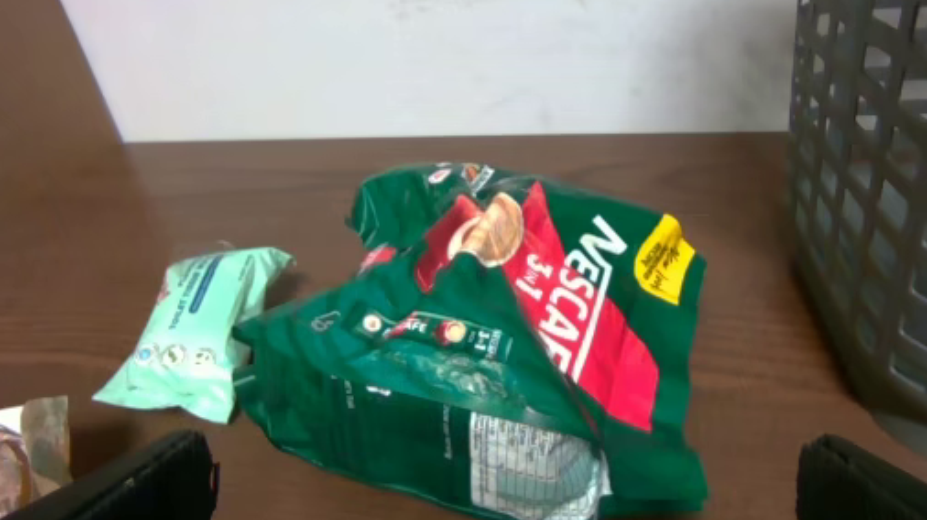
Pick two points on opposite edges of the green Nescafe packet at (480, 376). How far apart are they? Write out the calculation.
True span: about 17.9 cm
Edge pixels: (445, 506), (535, 178)
Span in the image = sqrt((535 - 445)^2 + (506 - 178)^2) = 340 px
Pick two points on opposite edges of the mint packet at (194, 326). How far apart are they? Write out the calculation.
True span: about 10.0 cm
Edge pixels: (161, 409), (225, 251)
Span in the image = sqrt((225 - 161)^2 + (409 - 251)^2) = 170 px
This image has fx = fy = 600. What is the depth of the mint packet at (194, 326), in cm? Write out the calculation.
Depth = focal length * true span / span in the image = 600 * 10.0 / 170 = 35.3 cm
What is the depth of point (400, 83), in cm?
60.8
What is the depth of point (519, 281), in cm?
29.7
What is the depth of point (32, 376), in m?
0.37
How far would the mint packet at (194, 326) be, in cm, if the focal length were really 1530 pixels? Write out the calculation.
Depth = focal length * true span / span in the image = 1530 * 10.0 / 170 = 90.0 cm
